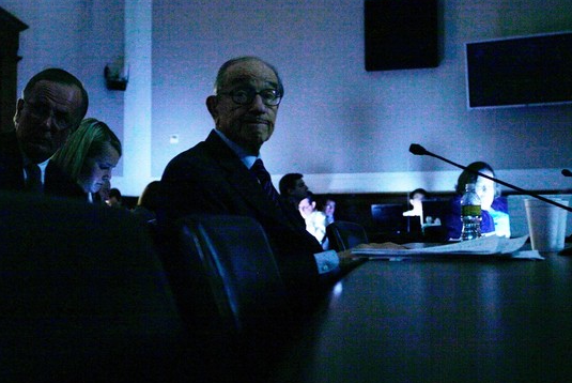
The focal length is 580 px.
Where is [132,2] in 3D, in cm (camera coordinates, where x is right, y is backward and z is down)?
(-169, -629, -207)

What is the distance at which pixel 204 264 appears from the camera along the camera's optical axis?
75cm

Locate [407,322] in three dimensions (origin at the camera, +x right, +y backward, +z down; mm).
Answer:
(135, -645, 145)

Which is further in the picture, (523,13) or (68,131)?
(523,13)

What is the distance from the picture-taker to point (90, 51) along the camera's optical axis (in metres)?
6.18

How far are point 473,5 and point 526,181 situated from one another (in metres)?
1.75

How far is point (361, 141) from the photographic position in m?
5.71

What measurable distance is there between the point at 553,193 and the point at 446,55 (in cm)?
162

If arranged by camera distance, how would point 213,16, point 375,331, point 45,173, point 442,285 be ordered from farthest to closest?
point 213,16 > point 45,173 > point 442,285 > point 375,331

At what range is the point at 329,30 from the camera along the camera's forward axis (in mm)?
5877

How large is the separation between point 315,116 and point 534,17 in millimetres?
2217

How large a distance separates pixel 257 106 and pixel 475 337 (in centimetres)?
158

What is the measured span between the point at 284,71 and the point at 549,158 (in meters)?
2.64

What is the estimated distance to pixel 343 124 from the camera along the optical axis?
227 inches

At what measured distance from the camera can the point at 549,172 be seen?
523 centimetres

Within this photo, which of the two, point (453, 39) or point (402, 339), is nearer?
point (402, 339)

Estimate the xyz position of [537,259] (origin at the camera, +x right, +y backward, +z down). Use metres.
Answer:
(0.63, -1.47, 0.17)

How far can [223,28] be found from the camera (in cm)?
611

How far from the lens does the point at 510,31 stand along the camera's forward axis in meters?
5.46

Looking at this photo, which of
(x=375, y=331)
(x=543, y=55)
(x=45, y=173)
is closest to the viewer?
(x=375, y=331)

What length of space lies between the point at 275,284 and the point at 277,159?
4955 millimetres

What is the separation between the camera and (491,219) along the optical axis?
9.75 feet

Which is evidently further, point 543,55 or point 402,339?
point 543,55
